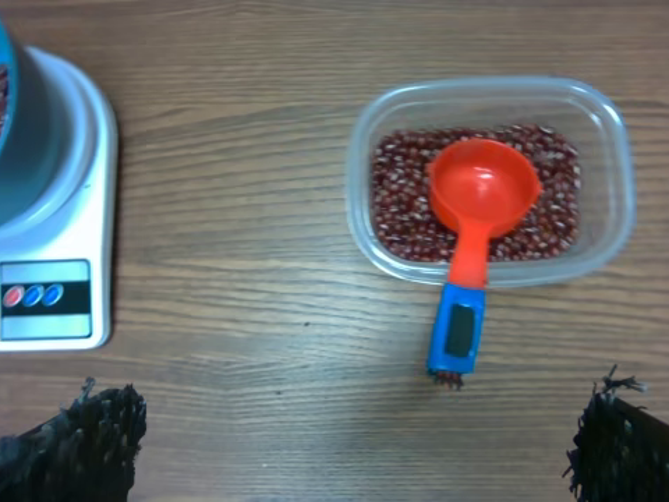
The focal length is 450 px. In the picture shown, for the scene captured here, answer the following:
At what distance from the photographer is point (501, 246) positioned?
29.1cm

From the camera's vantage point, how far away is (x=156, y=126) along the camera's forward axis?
1.179 feet

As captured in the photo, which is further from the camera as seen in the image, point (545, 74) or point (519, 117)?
point (545, 74)

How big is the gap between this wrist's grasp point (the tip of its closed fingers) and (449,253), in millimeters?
207

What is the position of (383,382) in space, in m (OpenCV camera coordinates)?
(0.035, 0.091, 0.310)

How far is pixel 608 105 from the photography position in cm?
24.6

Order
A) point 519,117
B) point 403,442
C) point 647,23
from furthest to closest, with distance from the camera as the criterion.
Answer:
point 647,23
point 403,442
point 519,117

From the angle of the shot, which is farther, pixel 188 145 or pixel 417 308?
pixel 188 145

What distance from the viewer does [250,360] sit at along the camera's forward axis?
0.324 m

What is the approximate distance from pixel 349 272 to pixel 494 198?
112 millimetres

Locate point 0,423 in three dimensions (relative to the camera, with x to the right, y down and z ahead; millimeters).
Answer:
(-237, 123, 338)

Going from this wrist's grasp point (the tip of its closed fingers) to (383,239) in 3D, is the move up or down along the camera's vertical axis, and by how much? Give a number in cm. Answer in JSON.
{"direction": "up", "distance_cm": 4.2}

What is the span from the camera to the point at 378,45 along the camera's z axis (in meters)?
0.348

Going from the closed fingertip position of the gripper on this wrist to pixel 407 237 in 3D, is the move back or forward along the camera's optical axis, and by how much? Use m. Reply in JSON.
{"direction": "forward", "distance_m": 0.193}

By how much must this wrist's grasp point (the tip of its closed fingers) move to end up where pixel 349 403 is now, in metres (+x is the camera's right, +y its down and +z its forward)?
(0.004, 0.070, 0.216)

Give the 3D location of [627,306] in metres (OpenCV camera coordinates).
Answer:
(0.203, 0.038, 0.297)

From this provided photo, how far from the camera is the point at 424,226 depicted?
289 mm

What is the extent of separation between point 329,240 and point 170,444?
180mm

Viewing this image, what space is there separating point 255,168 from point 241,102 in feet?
0.179

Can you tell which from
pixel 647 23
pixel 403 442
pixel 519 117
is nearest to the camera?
pixel 519 117

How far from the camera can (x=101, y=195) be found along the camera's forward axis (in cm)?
33.2

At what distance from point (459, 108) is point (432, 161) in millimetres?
38

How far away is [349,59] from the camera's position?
349 millimetres

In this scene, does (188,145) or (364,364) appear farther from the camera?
(188,145)

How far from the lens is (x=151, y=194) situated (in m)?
0.351

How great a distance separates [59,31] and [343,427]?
38.6 centimetres

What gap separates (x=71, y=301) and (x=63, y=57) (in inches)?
7.96
